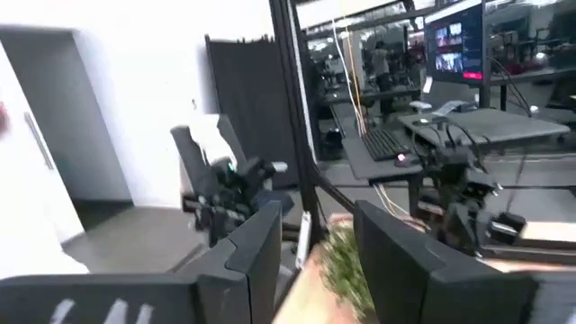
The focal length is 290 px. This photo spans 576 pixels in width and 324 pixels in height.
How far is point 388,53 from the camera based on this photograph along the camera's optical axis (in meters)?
3.708

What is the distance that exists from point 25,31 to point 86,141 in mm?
1321

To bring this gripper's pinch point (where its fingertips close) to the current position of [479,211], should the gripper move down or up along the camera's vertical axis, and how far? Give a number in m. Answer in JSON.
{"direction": "down", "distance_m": 0.072}

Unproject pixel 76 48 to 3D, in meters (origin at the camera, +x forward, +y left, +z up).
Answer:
(3.492, 2.629, 1.385)

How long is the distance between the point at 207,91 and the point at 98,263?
207.0 cm

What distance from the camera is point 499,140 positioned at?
1.070 m

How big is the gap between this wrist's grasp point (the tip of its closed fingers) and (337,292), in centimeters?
45.7

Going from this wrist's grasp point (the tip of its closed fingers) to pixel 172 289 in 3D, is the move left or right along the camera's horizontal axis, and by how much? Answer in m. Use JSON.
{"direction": "left", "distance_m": 0.025}

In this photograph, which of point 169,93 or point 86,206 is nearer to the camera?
point 169,93

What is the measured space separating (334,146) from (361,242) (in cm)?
424.5

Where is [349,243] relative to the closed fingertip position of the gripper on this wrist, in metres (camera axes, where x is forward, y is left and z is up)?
(0.417, -0.089, -0.127)

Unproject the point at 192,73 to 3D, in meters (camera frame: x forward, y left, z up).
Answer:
(3.355, 1.177, 1.031)

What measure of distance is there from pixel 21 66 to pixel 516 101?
18.774 ft

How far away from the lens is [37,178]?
3005 millimetres

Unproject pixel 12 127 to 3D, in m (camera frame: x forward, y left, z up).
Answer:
(2.815, 2.747, 0.344)

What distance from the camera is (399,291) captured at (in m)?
0.070

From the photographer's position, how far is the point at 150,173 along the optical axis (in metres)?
3.826

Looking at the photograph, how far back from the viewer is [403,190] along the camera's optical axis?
2.867 metres

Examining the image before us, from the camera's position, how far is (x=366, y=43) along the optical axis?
3.740 m

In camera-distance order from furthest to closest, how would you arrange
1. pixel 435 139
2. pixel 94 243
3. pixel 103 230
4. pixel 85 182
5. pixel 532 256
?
pixel 85 182 > pixel 103 230 > pixel 94 243 > pixel 435 139 > pixel 532 256

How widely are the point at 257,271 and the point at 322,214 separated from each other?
2.763 ft

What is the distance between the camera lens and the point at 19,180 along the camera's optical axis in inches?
112.12

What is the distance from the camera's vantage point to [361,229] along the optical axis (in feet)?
0.312

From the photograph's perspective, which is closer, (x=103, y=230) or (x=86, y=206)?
(x=103, y=230)

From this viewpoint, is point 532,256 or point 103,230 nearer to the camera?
point 532,256

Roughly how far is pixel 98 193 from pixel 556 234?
4639 mm

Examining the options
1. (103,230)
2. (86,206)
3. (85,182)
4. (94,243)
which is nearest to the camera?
(94,243)
